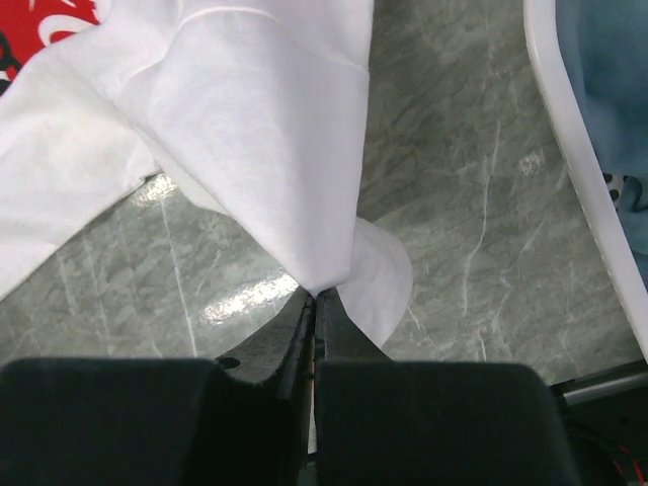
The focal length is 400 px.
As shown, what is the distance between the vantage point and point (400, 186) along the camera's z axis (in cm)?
26.6

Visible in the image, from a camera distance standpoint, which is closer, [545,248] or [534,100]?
[534,100]

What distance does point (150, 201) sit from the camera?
0.30 m

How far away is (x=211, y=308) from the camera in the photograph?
1.040 ft

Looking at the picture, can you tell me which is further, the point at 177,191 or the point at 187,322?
the point at 187,322

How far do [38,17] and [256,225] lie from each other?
0.859 ft

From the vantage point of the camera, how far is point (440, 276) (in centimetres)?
28.0

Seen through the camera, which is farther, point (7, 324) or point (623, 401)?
point (7, 324)

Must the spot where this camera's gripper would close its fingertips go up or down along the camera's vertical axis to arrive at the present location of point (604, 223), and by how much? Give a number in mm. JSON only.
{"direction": "up", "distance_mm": 25}

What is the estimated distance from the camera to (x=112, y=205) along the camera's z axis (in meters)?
0.30

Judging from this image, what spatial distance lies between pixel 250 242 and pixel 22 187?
0.620 feet

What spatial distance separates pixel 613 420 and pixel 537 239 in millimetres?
146

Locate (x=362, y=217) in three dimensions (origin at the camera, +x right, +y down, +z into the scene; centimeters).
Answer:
(2.1, -1.6, 27.6)

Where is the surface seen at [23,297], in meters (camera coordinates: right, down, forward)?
(-0.269, 0.049, 0.344)

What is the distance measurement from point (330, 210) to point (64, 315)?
12.48 inches

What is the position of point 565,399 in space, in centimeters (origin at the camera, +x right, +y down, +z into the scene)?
(17.3, 11.7, 29.1)

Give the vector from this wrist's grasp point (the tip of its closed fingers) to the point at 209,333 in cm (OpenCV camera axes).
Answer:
(-9.5, 5.7, 17.5)

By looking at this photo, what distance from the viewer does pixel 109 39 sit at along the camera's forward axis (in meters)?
0.24

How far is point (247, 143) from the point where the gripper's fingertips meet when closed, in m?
0.06

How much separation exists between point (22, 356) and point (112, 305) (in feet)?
0.40

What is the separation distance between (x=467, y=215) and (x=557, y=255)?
0.216ft

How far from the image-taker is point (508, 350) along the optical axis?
28.9 centimetres

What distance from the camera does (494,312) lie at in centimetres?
28.2

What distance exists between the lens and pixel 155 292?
1.052 feet

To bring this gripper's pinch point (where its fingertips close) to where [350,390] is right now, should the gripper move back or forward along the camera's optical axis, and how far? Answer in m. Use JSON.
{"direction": "back", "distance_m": 0.117}

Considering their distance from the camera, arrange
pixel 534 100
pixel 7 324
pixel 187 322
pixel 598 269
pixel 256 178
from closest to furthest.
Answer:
pixel 256 178
pixel 534 100
pixel 598 269
pixel 187 322
pixel 7 324

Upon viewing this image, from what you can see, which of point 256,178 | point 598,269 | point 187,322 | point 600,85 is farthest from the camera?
point 187,322
